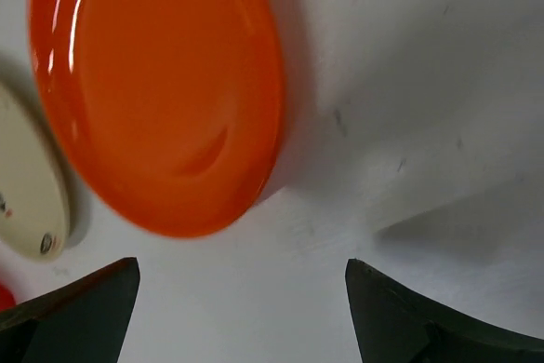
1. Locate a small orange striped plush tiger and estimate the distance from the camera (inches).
I can't answer that: there isn't a small orange striped plush tiger in the photo.
2. Give the pixel coordinates of an orange plate.
[163, 112]
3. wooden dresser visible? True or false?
False
